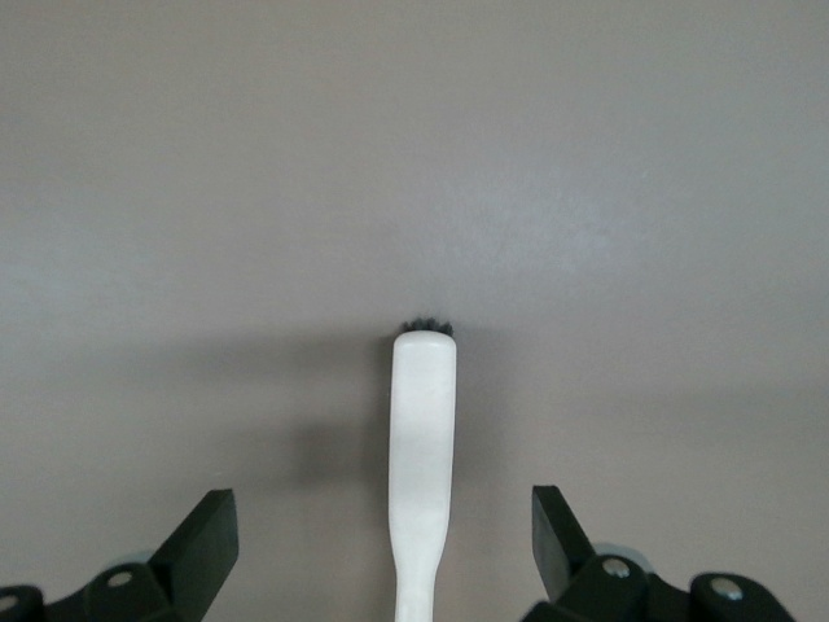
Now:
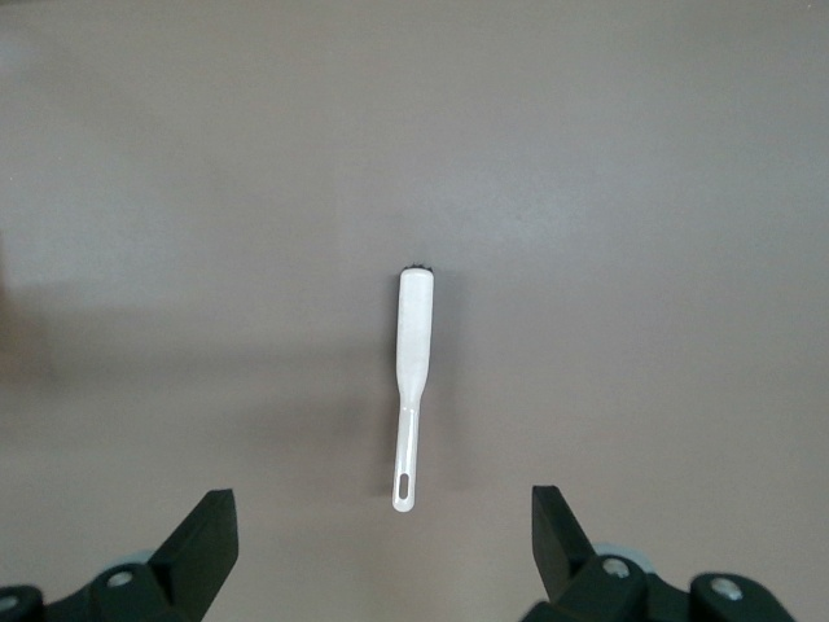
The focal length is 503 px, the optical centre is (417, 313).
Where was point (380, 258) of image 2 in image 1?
[357, 309]
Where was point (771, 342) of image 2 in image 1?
out of view
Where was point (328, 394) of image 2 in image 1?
[270, 551]
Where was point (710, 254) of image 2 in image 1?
out of view
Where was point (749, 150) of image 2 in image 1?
out of view
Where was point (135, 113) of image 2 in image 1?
out of view
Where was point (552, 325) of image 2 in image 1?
[672, 425]
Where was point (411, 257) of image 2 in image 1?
[413, 305]
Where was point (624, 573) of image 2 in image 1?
on the gripper
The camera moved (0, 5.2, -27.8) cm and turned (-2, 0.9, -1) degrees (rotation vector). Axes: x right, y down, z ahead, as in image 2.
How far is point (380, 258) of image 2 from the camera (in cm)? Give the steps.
In image 1: (357, 309)
Lens distortion: small
Without the rotation = (357, 309) rotated by (2, -0.9, 1) degrees = (349, 290)
Disparity in y = 290 - 258 = 32 px
Pixels from centre = 290 - 313 = -23 px
Depth = (focal length * move down - pixels from centre * move ahead) / disparity = (503 * 5.2 - (-23) * (-27.8)) / 32 = (2615.6 - 639.4) / 32 = 1976.2 / 32 = 61.8 cm
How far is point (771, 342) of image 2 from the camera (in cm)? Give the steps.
In image 1: out of view, so can't triangulate
Depth by eye: about 62.0 cm
